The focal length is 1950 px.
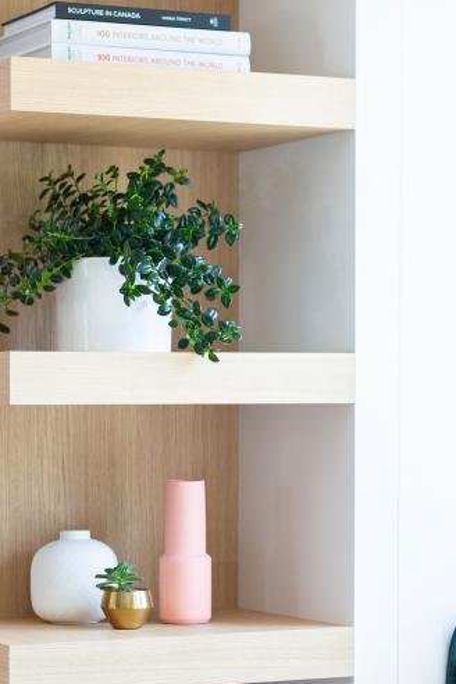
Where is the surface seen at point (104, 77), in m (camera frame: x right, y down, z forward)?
(-0.17, -0.36, 2.70)

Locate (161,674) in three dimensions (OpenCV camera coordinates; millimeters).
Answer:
(-92, 463, 2688)

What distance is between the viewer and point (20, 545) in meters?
2.97

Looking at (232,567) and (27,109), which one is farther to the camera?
(232,567)

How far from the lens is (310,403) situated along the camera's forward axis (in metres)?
2.88

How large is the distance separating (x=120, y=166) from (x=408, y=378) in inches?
22.4

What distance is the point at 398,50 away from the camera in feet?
9.57

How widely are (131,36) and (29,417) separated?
2.00ft

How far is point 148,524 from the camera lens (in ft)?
10.0

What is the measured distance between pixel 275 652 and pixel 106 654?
0.26 m

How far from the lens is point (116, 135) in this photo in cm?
293

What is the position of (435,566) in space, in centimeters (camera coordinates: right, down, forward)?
(31, 34, 291)

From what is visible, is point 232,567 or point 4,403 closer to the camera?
point 4,403

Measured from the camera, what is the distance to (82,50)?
2.72 m

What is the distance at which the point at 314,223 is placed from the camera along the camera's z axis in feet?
9.68

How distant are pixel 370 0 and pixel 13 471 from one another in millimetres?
881

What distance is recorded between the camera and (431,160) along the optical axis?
2940mm

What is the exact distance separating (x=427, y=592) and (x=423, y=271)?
48 cm

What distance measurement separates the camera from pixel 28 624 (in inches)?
113

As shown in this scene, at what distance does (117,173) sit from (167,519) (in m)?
0.52
